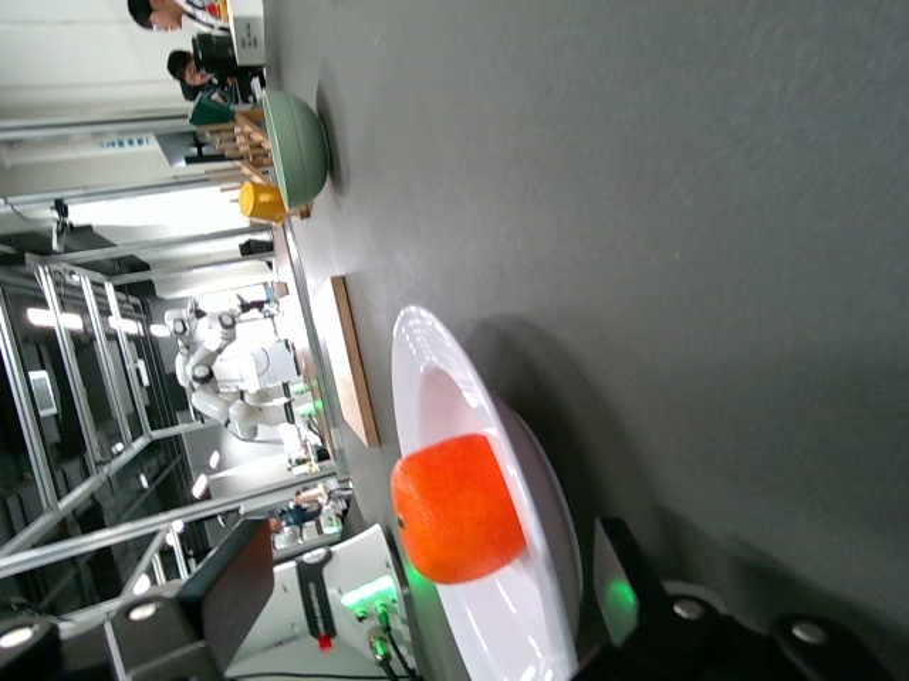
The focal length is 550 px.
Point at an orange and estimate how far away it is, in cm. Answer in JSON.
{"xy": [459, 525], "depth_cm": 23.6}
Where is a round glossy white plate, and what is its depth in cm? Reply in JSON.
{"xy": [513, 617], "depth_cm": 27.9}
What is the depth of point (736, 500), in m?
0.136
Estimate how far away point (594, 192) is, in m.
0.165
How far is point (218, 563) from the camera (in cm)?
12.5
